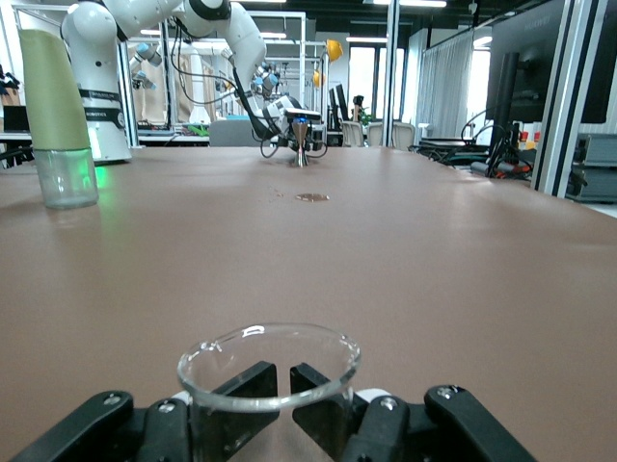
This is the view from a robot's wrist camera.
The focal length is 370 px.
Guess how far the point at 316,395 is from the lens. Use inches.
3.9 in.

What depth would a depth sensor at the camera report for the point at 501,382 (inches)?
7.6 in.

the point at 269,125 vs the point at 362,351, which is further away
The point at 269,125.

Estimate how far from the lens the point at 104,121 is. Use inches.
39.4 in.

What is the depth value of the point at 52,291 (inches)?
11.3 in.

Find the depth of the point at 572,115. Use inches.
22.7 in.

